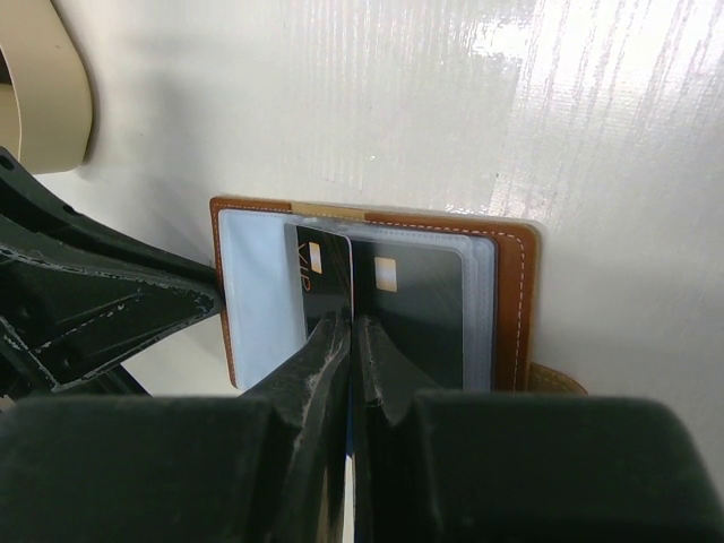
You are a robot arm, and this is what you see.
Give the depth of point [692, 132] relative to the camera. Round it. That's 10 centimetres.
Pick the nearer of point [26, 373] and point [606, 226]. Point [606, 226], by the look of it.
From where this photo was taken, how far away is point [216, 194]? Round it. Approximately 21 centimetres.
Point [216, 194] is how far from point [692, 132]? Round it. Just about 18 centimetres.
farther from camera: point [138, 65] than point [490, 184]? yes
How far is point [319, 223] from where the picture was taken? Round it. I'd say 17 centimetres.
Please compute the straight-line distance between point [26, 373] and point [319, 223]. Round it. Looks like 14 centimetres.
